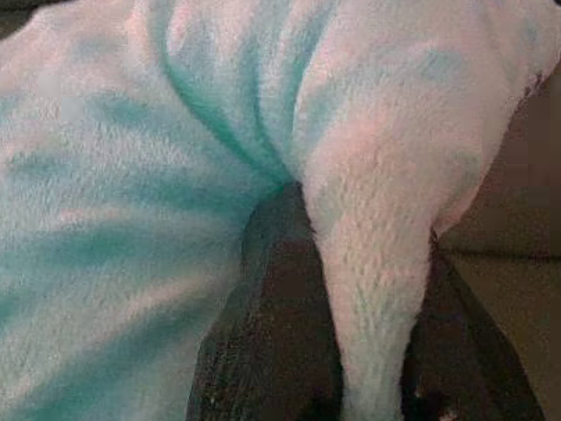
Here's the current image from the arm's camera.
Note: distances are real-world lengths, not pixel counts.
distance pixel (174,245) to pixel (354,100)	4 centimetres
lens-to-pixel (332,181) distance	8 centimetres
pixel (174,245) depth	10 centimetres
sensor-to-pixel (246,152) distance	11 centimetres
